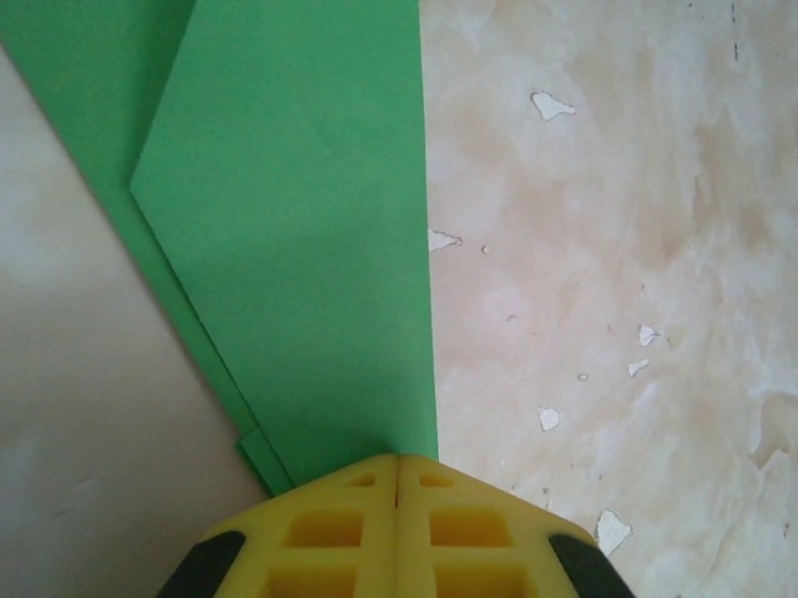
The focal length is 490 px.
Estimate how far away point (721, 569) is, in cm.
16.6
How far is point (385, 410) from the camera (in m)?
0.09
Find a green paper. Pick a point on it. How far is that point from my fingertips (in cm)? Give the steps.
Where the fingertips would meet: at (395, 482), depth ≈ 9.4 cm
Green paper: at (281, 181), depth ≈ 7.8 cm
Ahead = object depth − fingertip depth = 7.8 − 9.4 = -1.6 cm
Right of the fingertips ≈ -1.8 cm
Down from the fingertips ≈ -5.4 cm
Distance = √(ahead² + right² + down²) = √((-1.6)² + (-1.8)² + (-5.4)²) = 5.9 cm
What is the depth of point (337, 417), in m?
0.09
